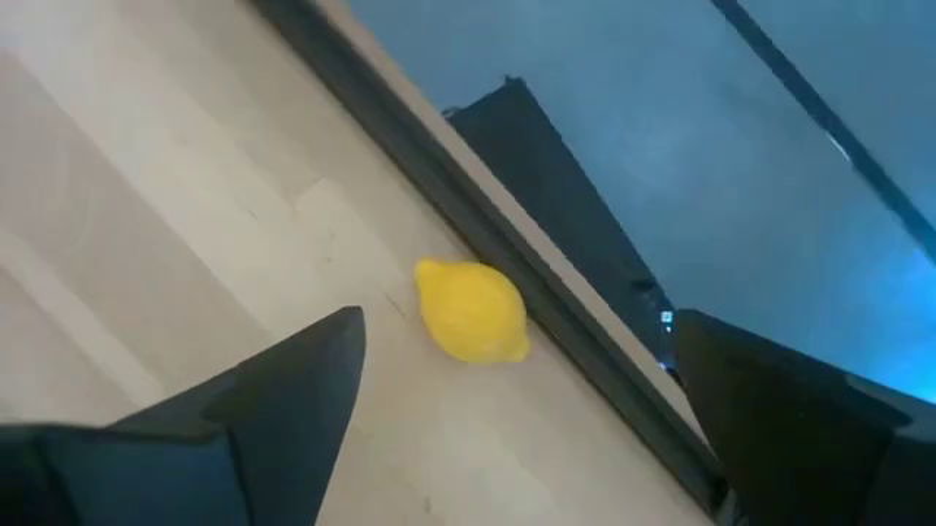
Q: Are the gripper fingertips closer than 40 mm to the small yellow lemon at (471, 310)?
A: No
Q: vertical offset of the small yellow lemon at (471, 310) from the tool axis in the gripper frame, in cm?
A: Shift 3.2 cm down.
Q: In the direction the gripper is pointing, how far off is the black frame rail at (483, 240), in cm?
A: About 11.1 cm along the axis.
